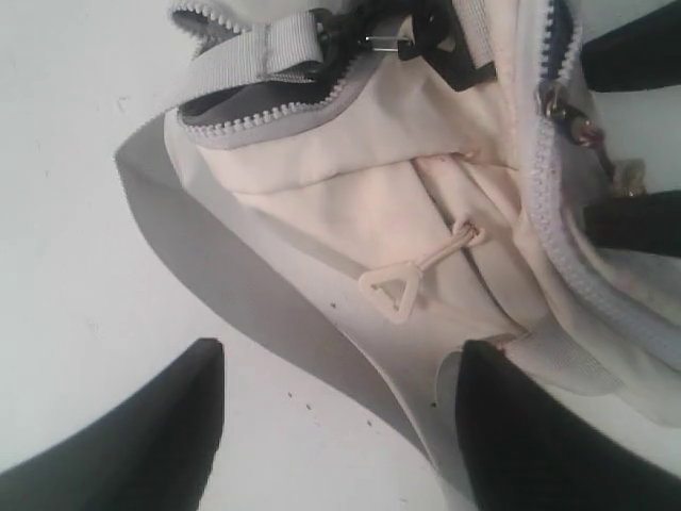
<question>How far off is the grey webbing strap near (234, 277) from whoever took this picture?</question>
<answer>Around 0.253 meters.</answer>
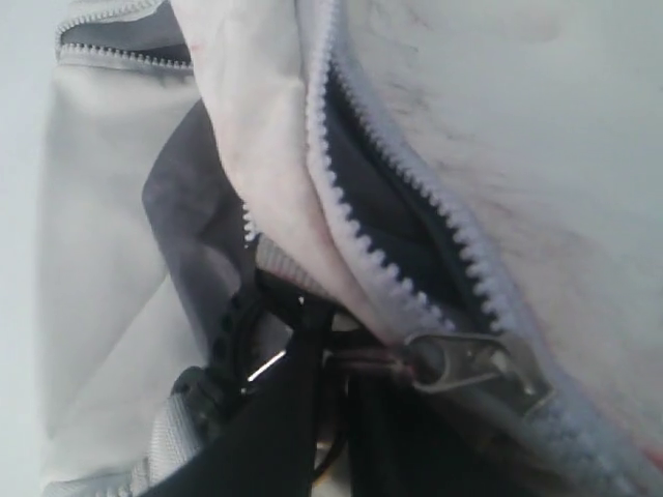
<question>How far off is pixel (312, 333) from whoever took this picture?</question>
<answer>Around 0.112 meters.</answer>
